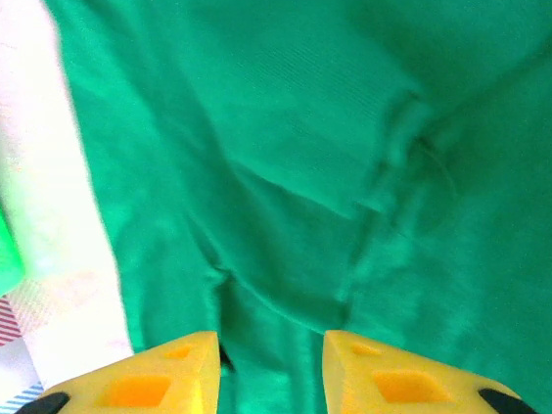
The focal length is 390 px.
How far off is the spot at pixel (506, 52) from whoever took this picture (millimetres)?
94

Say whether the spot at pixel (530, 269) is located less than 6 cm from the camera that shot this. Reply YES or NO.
NO

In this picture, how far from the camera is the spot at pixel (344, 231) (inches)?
5.5

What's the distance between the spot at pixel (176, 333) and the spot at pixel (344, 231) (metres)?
0.140

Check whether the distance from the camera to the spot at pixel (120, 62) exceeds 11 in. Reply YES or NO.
NO

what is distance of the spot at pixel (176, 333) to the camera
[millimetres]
228

